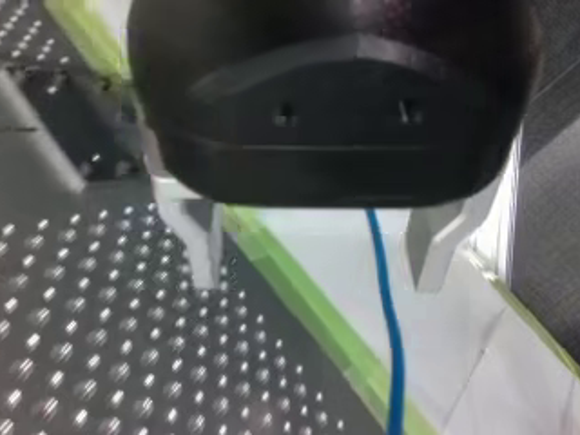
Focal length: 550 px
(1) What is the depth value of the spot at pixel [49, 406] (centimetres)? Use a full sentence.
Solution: The spot at pixel [49, 406] has a depth from the camera of 22.3 centimetres.
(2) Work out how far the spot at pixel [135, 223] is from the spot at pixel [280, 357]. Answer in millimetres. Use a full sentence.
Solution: A straight line from the spot at pixel [135, 223] to the spot at pixel [280, 357] would be 120 millimetres long.
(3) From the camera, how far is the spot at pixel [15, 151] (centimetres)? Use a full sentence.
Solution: The spot at pixel [15, 151] lies at roughly 30.9 centimetres from the camera.
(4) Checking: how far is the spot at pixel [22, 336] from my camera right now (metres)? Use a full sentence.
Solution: From where the picture was taken, the spot at pixel [22, 336] is about 0.237 metres away.
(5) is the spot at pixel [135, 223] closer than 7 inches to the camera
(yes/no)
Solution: no
